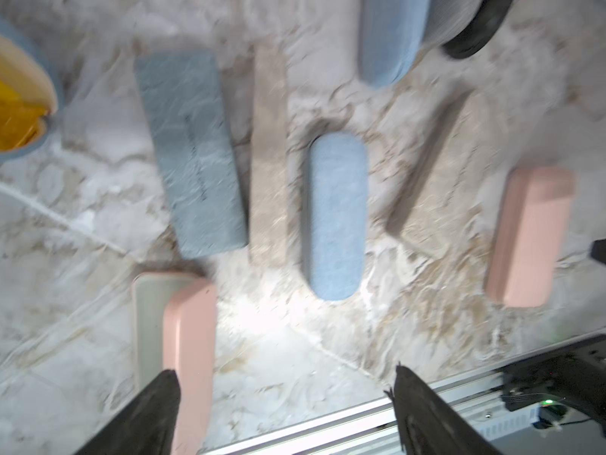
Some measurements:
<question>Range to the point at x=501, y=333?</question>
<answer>Roughly 395mm</answer>
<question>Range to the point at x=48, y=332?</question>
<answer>Roughly 231mm</answer>
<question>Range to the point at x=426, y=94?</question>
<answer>Roughly 310mm</answer>
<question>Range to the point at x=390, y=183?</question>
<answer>Roughly 312mm</answer>
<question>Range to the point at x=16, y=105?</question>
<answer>Roughly 194mm</answer>
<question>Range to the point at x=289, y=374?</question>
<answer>Roughly 308mm</answer>
